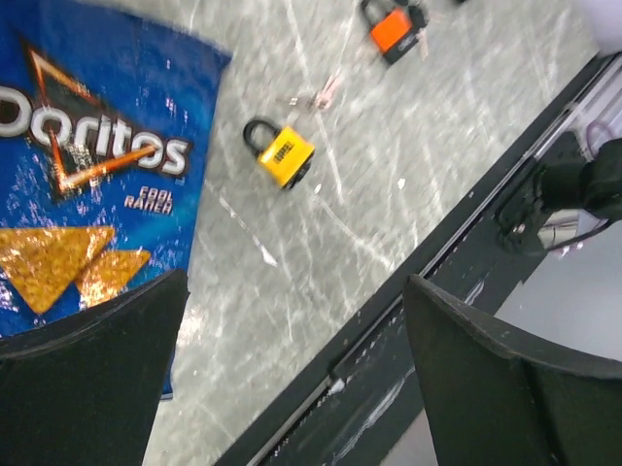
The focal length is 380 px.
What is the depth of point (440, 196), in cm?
46.2
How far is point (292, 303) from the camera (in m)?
0.389
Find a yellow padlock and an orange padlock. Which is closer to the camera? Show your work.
Yellow padlock: pixel (286, 159), depth: about 35.0 cm
Orange padlock: pixel (392, 33), depth: about 40.0 cm
Depths: 35.0 < 40.0
Closer: yellow padlock
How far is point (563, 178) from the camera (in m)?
0.483
